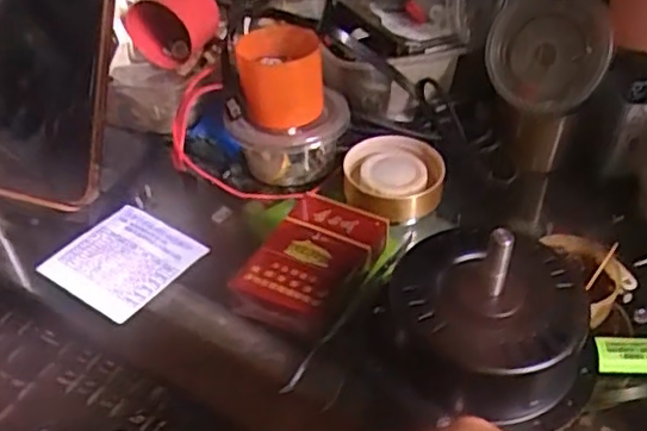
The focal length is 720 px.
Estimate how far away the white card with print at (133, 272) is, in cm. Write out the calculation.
Endpoints: (37, 271), (208, 249)
Real size ≈ 10.2 cm
Size in pixels = sqrt((208 - 37)^2 + (271 - 249)^2) = 172 px
Distance from the camera = focal length * real size / size in pixels = 720 * 10.2 / 172 = 42.7 cm
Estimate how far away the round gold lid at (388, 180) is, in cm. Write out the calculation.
Endpoints: (343, 180), (444, 180)
Real size ≈ 6.5 cm
Size in pixels = 444 - 343 = 101 px
Distance from the camera = focal length * real size / size in pixels = 720 * 6.5 / 101 = 46.3 cm
